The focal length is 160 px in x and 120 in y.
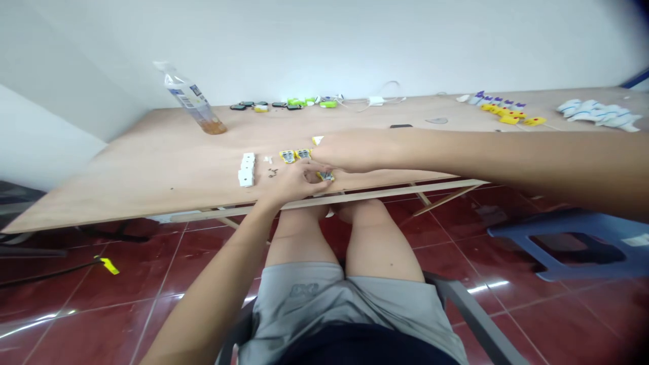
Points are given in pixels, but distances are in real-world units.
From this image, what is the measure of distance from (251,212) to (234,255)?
0.278 ft

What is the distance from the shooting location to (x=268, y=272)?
40.4cm

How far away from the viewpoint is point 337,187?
1.179 feet

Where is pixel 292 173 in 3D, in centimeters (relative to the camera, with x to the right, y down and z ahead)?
(-7.3, -1.7, 29.5)

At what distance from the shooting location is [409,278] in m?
0.376

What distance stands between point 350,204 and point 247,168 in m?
0.439

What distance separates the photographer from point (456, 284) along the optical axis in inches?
14.04

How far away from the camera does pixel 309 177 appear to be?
352mm

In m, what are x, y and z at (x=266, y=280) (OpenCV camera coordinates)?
(-0.159, 0.321, 0.385)

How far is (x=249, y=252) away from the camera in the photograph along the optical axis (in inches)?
9.98

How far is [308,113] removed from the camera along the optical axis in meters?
0.601

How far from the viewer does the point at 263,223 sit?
0.263 metres

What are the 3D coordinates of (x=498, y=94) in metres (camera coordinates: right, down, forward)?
(0.708, -0.482, 0.669)

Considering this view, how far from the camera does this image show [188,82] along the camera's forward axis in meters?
0.365
